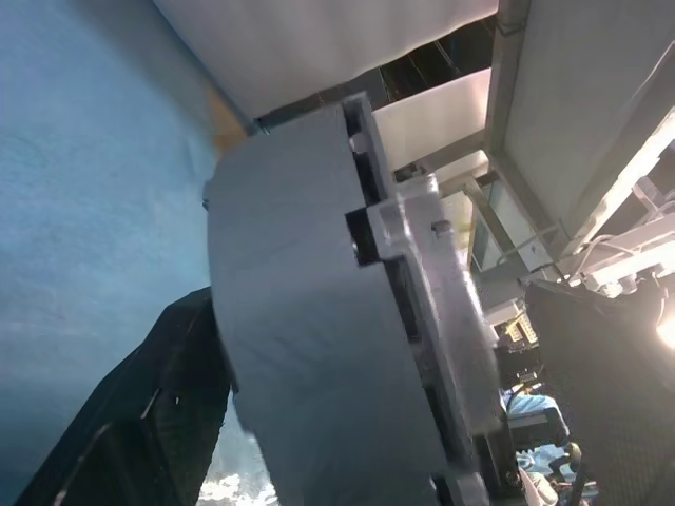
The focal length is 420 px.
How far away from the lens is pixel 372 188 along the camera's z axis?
0.234ft

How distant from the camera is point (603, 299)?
3.17 inches

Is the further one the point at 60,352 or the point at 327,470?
the point at 60,352

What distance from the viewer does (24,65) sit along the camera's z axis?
23.0 centimetres

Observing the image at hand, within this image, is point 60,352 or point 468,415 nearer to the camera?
point 468,415

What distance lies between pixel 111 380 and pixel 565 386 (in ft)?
0.274

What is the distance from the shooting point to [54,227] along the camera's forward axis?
0.192 m

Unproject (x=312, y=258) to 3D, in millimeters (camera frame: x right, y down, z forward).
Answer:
(-4, 1, 66)

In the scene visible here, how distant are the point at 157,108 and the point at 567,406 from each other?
415 millimetres

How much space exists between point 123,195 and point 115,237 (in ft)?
0.142

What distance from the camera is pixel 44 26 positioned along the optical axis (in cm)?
27.1

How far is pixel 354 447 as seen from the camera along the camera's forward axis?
0.063 meters

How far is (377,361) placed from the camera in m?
0.063

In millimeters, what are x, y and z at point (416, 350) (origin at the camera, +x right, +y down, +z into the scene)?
(12, 15, 66)

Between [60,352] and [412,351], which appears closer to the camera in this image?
[412,351]

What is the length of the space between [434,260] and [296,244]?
2.3 cm

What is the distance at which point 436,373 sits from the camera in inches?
2.51

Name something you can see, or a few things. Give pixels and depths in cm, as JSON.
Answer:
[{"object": "housing", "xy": [317, 349], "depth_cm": 6.4}]
